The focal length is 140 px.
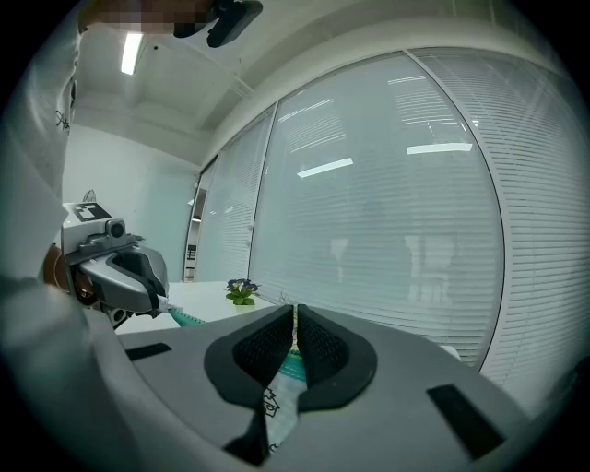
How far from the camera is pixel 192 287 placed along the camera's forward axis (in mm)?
644

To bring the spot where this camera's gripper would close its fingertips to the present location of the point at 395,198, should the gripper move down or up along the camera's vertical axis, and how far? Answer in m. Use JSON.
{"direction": "up", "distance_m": 0.180}

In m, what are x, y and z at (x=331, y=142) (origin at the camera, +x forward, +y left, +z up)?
(0.572, -0.164, 0.444)

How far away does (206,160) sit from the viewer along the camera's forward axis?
6.308 feet

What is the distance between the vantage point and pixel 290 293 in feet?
1.952

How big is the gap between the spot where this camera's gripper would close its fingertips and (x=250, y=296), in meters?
0.357

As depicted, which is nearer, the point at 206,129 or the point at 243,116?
the point at 243,116

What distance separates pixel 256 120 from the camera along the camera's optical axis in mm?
1112

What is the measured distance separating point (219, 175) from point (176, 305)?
140.0 cm

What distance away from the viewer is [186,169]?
1915 millimetres

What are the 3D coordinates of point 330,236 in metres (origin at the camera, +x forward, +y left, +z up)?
(0.526, -0.130, 0.001)

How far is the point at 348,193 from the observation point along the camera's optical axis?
0.502 meters

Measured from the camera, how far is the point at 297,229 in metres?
0.623

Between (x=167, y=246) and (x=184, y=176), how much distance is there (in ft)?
3.980

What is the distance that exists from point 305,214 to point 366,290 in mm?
389

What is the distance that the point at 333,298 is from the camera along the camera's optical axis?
483 millimetres

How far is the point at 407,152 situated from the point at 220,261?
1272 mm

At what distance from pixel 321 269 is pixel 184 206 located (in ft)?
8.259

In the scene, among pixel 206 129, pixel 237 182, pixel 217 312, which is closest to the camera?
pixel 217 312

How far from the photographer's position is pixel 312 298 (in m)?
0.530

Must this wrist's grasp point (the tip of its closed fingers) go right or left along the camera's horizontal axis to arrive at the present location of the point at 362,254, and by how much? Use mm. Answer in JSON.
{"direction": "right", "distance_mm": 232}

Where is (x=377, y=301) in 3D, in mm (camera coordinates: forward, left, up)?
(392, -263, -213)

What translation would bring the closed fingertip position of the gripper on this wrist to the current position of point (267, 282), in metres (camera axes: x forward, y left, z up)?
(0.577, 0.140, -0.181)

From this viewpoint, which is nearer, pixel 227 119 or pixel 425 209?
pixel 425 209

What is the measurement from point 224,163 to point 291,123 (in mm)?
974

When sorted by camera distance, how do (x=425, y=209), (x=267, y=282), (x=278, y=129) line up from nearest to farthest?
(x=425, y=209)
(x=267, y=282)
(x=278, y=129)

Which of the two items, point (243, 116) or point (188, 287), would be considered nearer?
point (188, 287)
